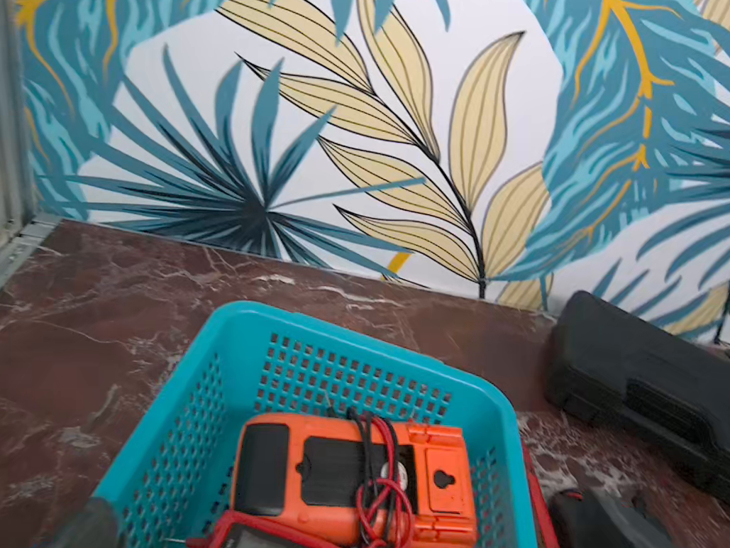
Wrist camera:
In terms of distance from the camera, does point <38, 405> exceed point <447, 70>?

no

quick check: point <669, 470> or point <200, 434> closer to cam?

point <200, 434>

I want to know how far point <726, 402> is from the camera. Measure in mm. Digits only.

578

